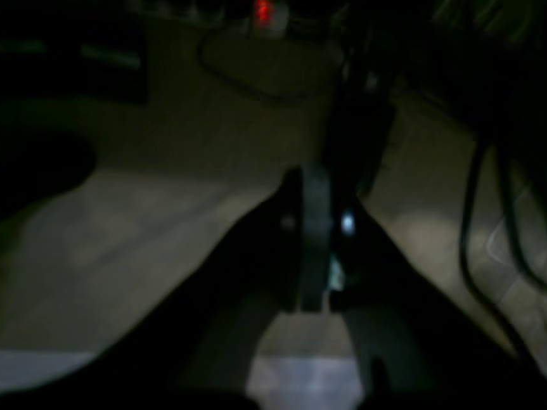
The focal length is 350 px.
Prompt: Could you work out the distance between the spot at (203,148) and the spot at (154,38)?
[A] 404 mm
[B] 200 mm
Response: B

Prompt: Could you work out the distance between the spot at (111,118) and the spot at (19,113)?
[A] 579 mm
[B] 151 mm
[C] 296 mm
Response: B

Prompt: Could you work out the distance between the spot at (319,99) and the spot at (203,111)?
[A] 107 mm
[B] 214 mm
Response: B

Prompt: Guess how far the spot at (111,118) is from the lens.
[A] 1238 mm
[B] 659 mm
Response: B

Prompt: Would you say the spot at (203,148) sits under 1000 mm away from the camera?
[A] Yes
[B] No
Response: A

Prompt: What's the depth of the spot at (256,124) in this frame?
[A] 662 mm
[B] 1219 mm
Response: A

